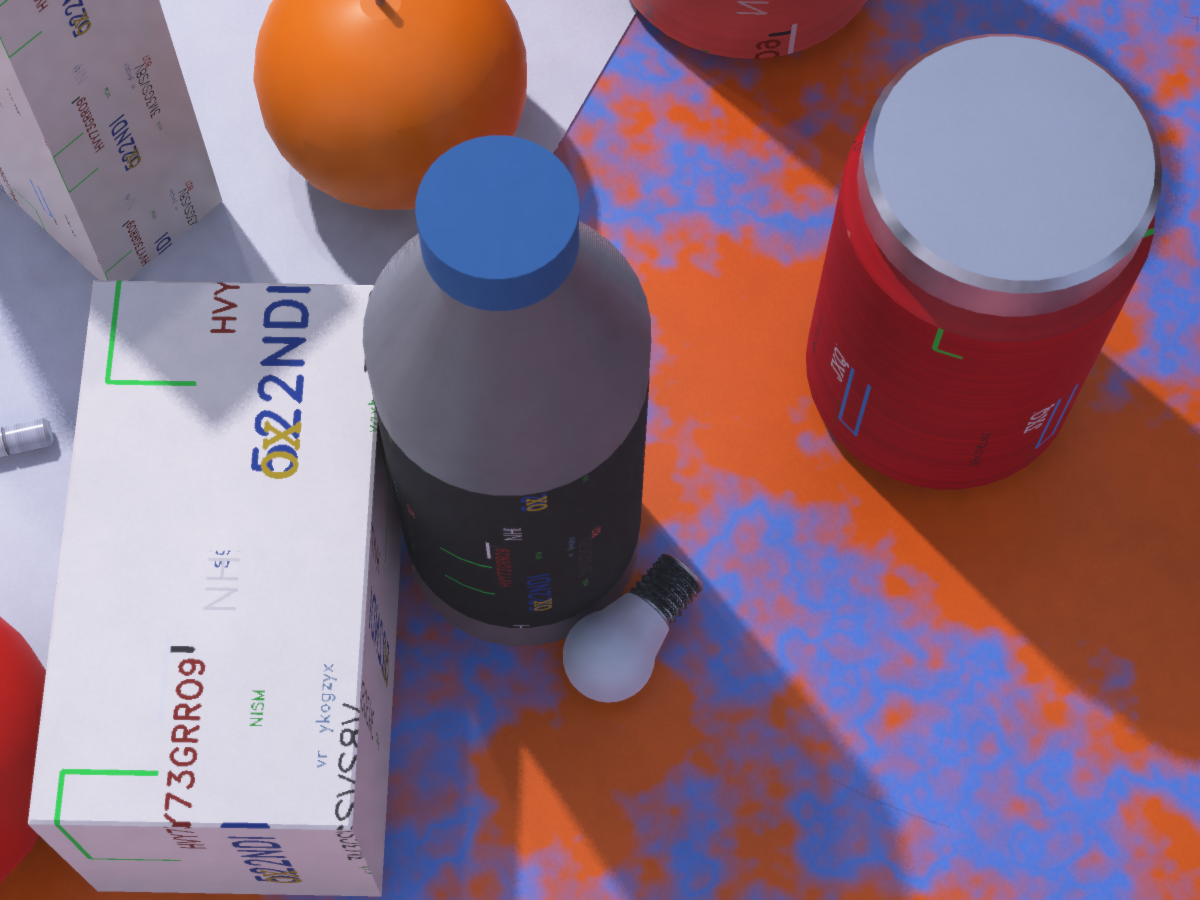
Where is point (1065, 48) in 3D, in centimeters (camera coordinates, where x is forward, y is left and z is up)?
(48.2, -10.3, 8.9)

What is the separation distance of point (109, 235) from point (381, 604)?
0.129 meters

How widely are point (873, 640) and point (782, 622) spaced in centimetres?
2.3

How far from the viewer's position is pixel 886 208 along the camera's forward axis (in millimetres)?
467

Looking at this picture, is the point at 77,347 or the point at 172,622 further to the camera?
the point at 77,347

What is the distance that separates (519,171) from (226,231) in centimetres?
20.8

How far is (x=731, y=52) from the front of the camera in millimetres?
603

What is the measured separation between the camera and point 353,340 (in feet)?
1.635

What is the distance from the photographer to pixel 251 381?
0.494 metres

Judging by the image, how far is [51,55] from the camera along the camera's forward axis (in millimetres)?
488

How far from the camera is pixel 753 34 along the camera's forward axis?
1.949ft

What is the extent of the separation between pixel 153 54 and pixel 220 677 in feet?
0.505

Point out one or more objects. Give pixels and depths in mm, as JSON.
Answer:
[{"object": "bottle", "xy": [511, 395], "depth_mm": 424}, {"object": "bulb", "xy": [628, 633], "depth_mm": 525}]

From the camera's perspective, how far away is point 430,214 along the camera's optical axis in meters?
0.398

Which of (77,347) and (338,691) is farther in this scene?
(77,347)

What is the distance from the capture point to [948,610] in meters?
0.550

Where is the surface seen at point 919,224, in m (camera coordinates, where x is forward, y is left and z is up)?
(0.465, -0.068, 0.048)
